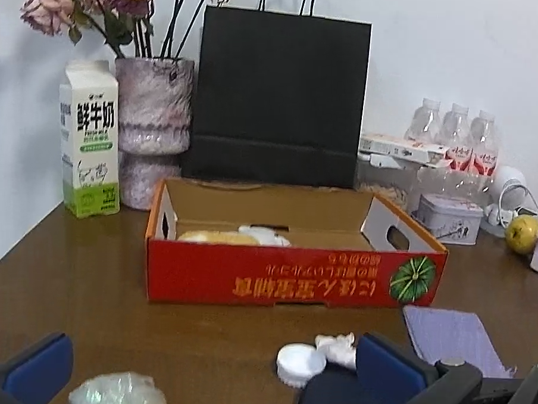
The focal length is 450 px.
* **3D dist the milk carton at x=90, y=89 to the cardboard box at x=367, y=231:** 45.7 centimetres
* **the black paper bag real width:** 24.8 centimetres
